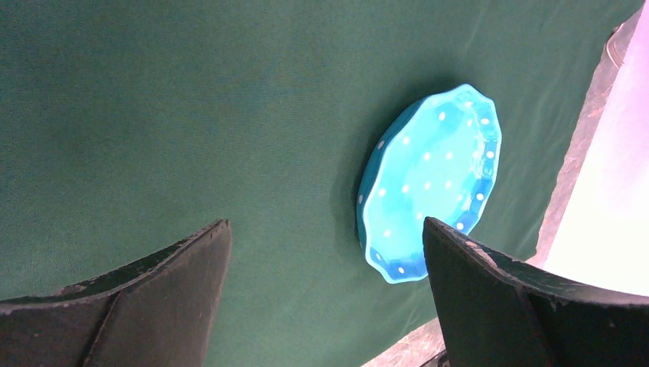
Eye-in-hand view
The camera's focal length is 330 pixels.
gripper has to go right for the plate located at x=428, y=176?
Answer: Yes
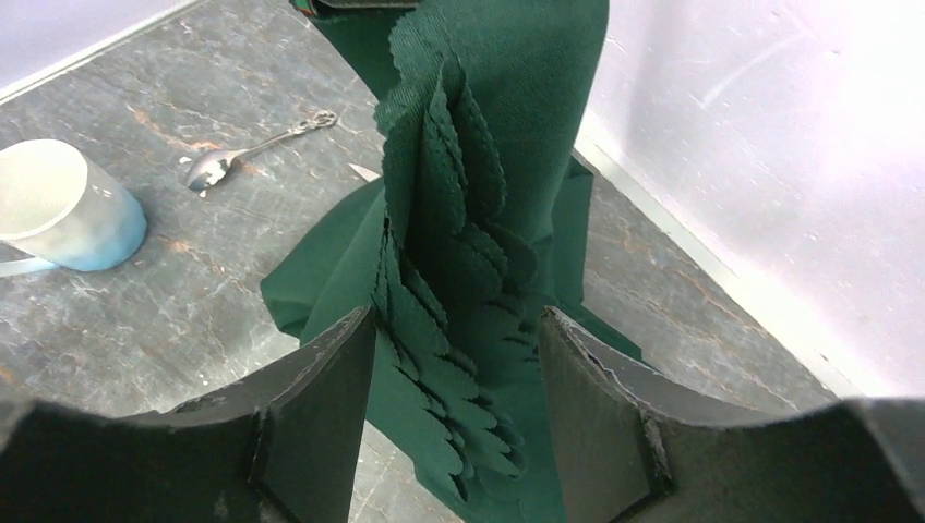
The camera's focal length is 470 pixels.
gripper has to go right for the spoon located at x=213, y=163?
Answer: No
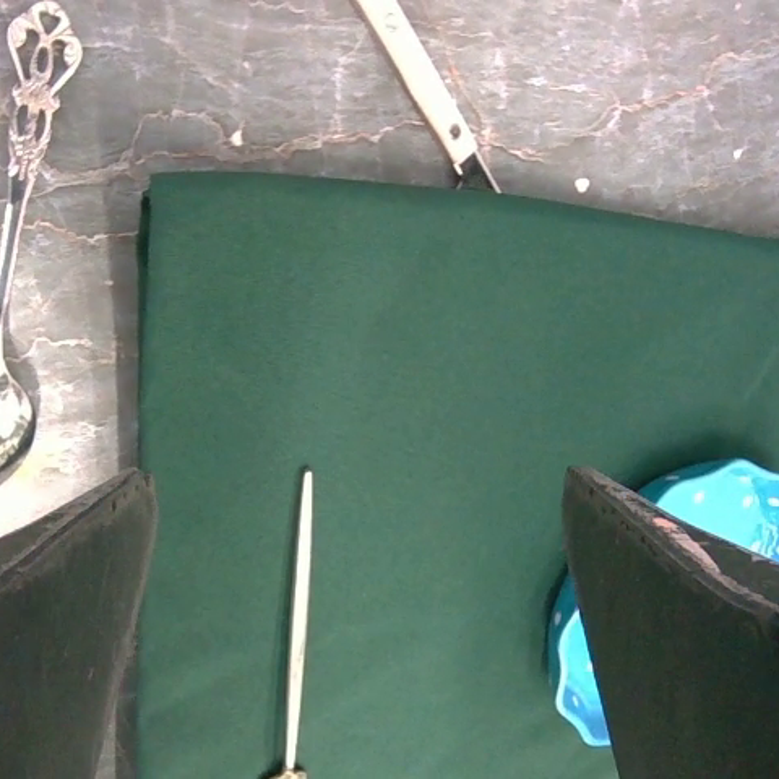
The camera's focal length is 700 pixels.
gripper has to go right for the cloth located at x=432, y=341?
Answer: Yes
